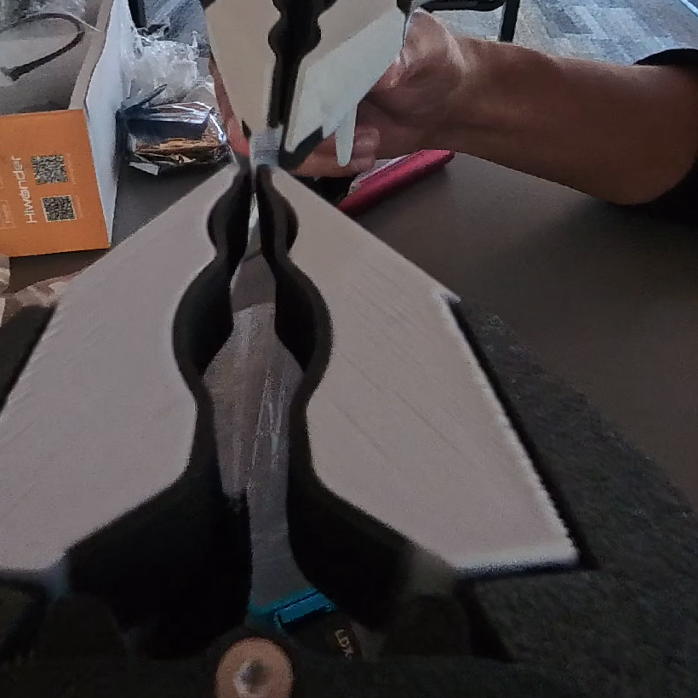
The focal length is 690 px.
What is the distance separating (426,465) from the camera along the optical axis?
0.254 ft

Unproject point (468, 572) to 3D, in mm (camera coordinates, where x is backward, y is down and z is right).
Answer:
(-69, 20, 10)

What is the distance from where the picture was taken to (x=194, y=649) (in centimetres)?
22.8

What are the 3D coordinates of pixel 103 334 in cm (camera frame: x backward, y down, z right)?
(-8.7, -0.2, -3.2)

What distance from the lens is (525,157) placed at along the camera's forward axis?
38.2 cm

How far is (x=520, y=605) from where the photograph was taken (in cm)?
6.7

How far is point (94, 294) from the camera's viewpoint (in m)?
0.09

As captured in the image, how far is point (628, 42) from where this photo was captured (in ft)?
9.49

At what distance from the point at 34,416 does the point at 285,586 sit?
18.6 cm

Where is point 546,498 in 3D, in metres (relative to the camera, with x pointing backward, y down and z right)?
(-0.076, 0.014, 0.019)

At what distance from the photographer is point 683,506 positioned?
7.7 centimetres

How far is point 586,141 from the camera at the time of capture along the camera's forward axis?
0.38 m

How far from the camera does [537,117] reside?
0.36m
